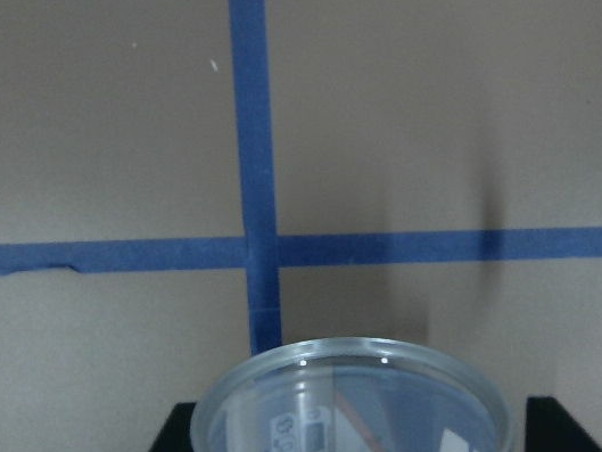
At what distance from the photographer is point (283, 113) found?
0.503 ft

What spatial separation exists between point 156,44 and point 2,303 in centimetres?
9.2

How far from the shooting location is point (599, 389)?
0.17m

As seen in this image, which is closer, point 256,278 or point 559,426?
point 559,426

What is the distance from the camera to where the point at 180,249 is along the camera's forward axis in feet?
0.53

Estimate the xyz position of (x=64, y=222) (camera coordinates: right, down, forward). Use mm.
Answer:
(-71, -1, 160)

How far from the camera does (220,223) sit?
160 mm

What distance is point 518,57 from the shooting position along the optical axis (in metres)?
0.15

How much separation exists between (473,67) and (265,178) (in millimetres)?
68

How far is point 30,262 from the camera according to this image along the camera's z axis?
0.16 metres

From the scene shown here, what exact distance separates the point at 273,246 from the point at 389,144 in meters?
0.05

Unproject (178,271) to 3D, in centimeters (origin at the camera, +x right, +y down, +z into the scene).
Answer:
(-3.8, 1.4, 16.4)

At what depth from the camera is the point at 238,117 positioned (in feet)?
0.51

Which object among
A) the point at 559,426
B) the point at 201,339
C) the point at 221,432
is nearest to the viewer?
the point at 559,426

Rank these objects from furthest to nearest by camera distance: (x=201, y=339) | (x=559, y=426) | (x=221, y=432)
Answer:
(x=201, y=339), (x=221, y=432), (x=559, y=426)

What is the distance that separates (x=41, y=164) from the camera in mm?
157

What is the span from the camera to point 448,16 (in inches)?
5.81

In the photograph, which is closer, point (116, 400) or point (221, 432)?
point (221, 432)

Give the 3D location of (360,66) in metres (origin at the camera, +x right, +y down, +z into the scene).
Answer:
(0.017, -0.046, 0.150)

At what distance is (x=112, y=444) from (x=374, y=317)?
0.10 meters

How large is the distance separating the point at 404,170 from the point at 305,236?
3.6cm

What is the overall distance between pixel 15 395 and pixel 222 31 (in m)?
0.13

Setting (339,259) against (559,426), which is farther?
(339,259)
